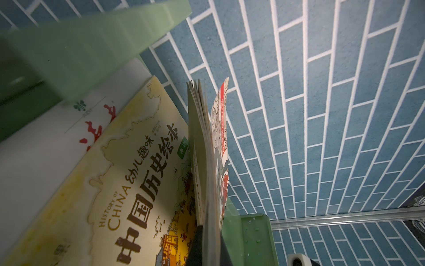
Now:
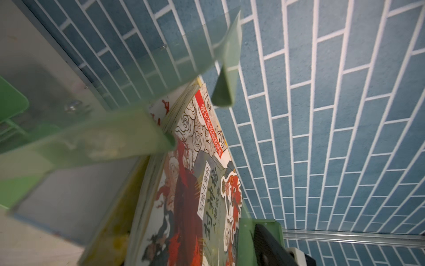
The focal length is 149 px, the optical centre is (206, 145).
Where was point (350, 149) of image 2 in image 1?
[325, 135]
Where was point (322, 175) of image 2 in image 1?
[303, 163]
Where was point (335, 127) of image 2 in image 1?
[308, 115]
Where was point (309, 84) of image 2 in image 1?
[277, 75]
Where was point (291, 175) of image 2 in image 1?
[274, 167]
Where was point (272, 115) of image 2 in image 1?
[246, 109]
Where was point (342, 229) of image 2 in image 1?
[329, 212]
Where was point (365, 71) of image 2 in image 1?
[328, 57]
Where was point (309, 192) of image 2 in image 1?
[294, 181]
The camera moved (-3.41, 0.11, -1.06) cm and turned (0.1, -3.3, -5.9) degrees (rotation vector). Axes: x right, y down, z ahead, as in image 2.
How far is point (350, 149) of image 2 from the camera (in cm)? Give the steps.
In image 1: (325, 135)
Lens distortion: small
Corrected for the turn = (325, 135) rotated by (-0.1, 3.3, 5.9) degrees = (340, 148)
Disparity in x = 340 - 350 = -10 px
Pixels from centre = 340 - 206 = 134 px
Depth = (focal length · move right - pixels from centre · move ahead) / disparity = (149 · (-3.41) - 134 · (-1.06)) / (-10) = (-508.09 - (-142.04)) / (-10) = -366.05 / (-10) = 36.6 cm
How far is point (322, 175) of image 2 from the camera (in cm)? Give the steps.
In image 1: (303, 163)
Lens distortion: small
Corrected for the turn = (303, 163) rotated by (-0.1, 3.3, 5.9) degrees = (313, 175)
Disparity in x = 313 - 322 = -9 px, too small to triangulate
Depth ≈ 43.7 cm
